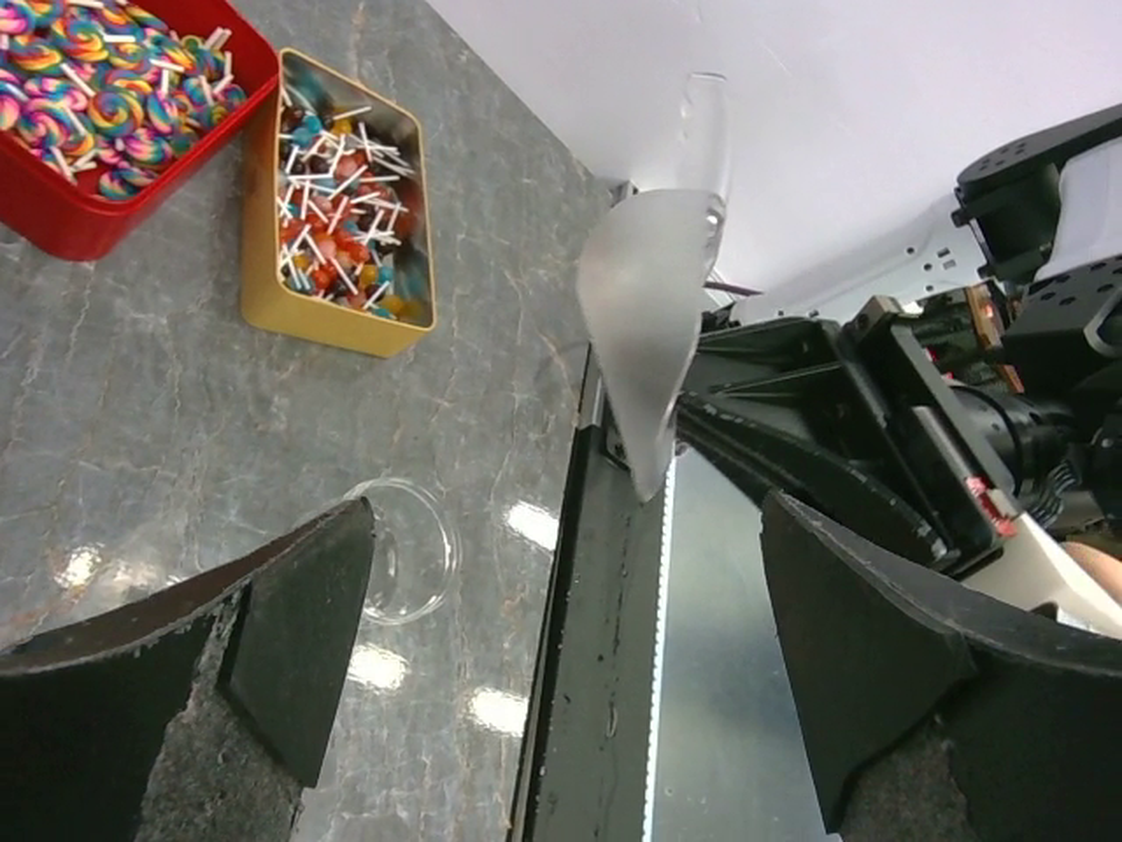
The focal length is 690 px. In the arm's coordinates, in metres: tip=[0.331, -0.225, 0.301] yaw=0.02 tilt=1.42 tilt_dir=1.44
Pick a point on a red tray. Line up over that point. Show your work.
Red tray: pixel (72, 223)
Spot straight below the gripper: (158, 657)
Gap right in the image ≈ -0.099 m
Gap up in the image ≈ 0.192 m
Image right, in the arm's axes = (cos(yaw), sin(yaw)) = (cos(0.02), sin(0.02)) = (1.000, 0.020)
Image up, in the arm's axes = (-sin(yaw), cos(yaw)) = (-0.020, 1.000)
Move = gap right × image right + gap up × image up = -0.099 × (1.000, 0.020) + 0.192 × (-0.020, 1.000) = (-0.103, 0.190) m
Target = tip + move = (0.331, -0.225) + (-0.103, 0.190) = (0.228, -0.035) m
Length of the move = √((-0.103)² + 0.190²) = 0.216 m
Lined up before moving (within 0.02 m)? 0.216 ≥ 0.02, so no
